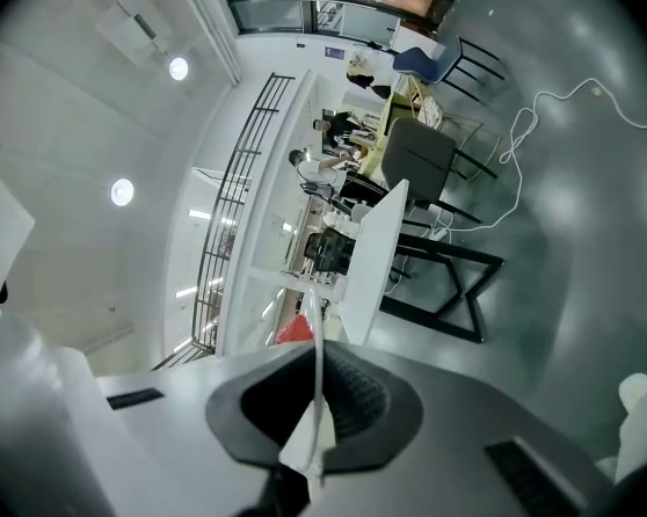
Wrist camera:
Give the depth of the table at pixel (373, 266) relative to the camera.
75 cm
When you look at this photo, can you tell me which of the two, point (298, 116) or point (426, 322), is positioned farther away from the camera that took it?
point (298, 116)
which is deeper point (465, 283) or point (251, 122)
point (251, 122)
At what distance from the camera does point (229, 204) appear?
391 cm
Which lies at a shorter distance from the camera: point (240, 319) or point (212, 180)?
point (240, 319)
